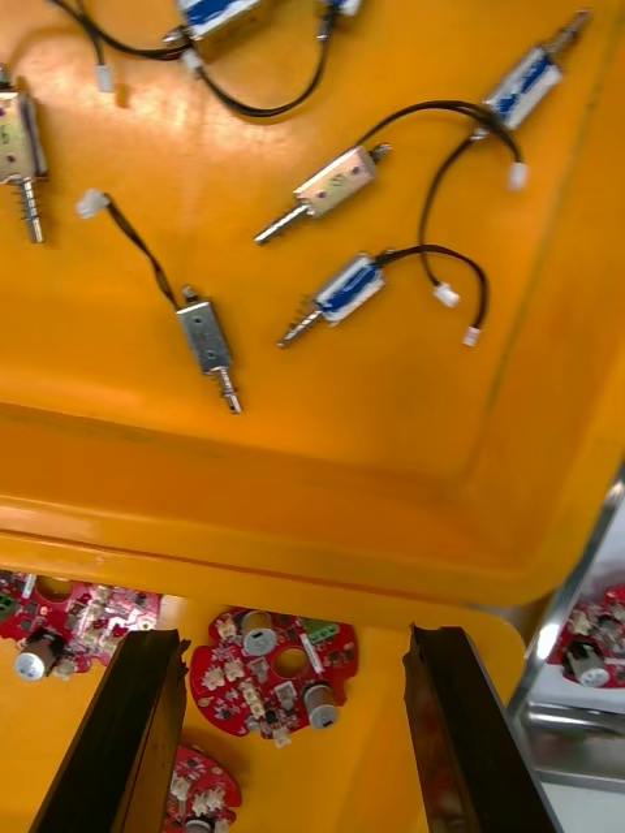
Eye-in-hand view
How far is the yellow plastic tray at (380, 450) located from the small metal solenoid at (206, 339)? about 9.8 cm
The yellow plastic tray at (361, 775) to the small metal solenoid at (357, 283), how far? about 28.9 cm
